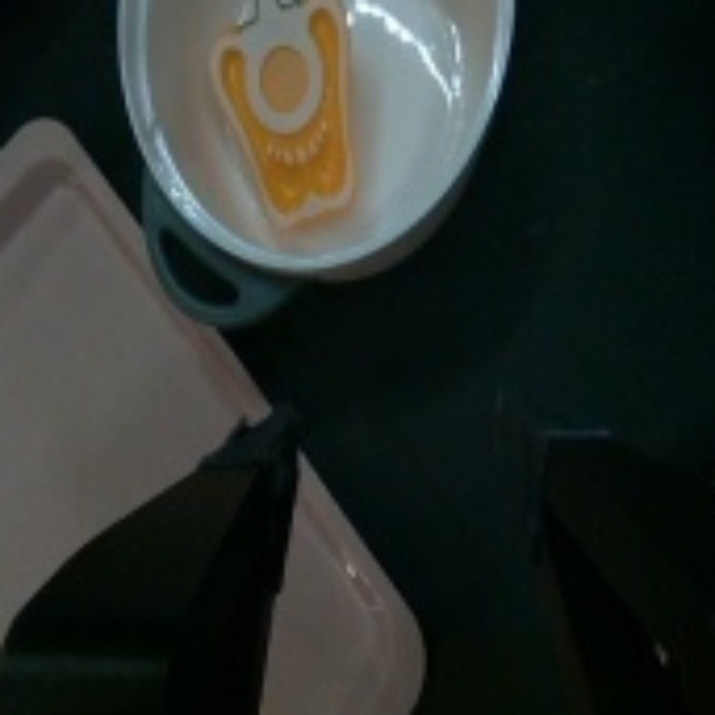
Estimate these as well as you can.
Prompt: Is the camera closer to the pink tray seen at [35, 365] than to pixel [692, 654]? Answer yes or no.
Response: No.

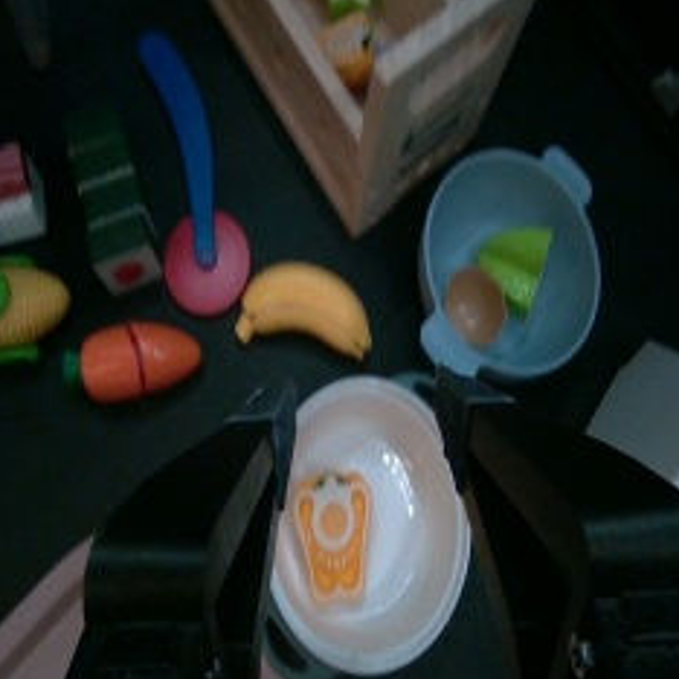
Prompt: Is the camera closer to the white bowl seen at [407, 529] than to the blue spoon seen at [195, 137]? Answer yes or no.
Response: Yes.

